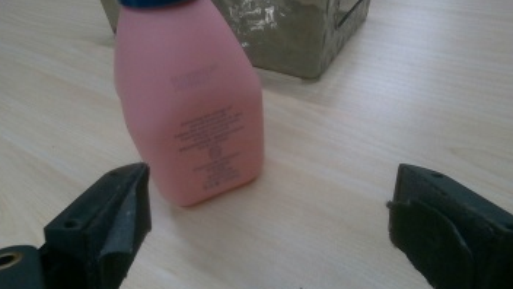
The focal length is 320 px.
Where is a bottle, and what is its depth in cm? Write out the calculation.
Position in the image: (194, 120)
Edges: (121, 102), (251, 66)
Size in pixels = √((251 - 121)² + (102 - 66)²) = 135 px
True size ≈ 6.5 cm
Distance = focal length × true size / size in pixels = 320 × 6.5 / 135 = 15.4 cm
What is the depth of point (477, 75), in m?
0.264
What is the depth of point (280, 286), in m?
0.160
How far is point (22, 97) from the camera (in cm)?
30.1
